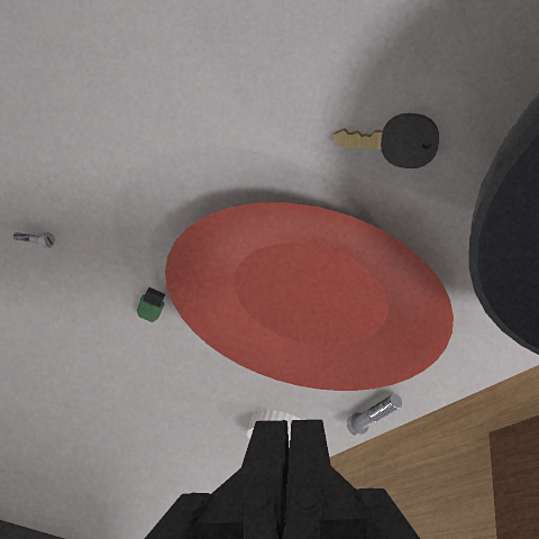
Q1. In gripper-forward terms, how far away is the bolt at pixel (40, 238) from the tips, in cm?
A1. Looks like 16.7 centimeters.

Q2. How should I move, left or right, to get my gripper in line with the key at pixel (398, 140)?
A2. Easy: right.

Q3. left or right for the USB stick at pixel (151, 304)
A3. Left, that's it.

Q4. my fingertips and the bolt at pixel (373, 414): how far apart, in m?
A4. I'd put it at 0.245 meters.

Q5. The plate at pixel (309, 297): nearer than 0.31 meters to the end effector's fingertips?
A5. yes

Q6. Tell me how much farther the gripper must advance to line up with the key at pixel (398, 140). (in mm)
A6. 106 millimeters along the approach axis.

